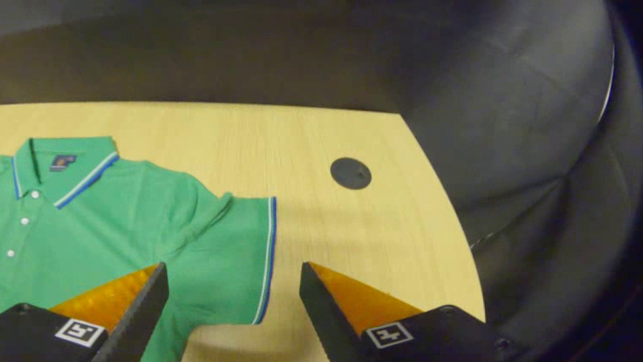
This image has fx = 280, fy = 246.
Operator: how far is it the pale wooden table at [270, 143] to the green polo shirt at [67, 229]
Robot: 10.8 inches
Operator: So is the spot at pixel [388, 62] further from the camera than 30 inches, would you say? True or false?
Robot: False
Operator: closer to camera: the pale wooden table at [270, 143] or the green polo shirt at [67, 229]?
Robot: The green polo shirt
Operator: Need depth of the spot at pixel [280, 132] from the camera.
Robot: 14.5 inches
Operator: Check whether the distance from the camera to the spot at pixel [26, 129] is below 6 inches. True or false?
Robot: False
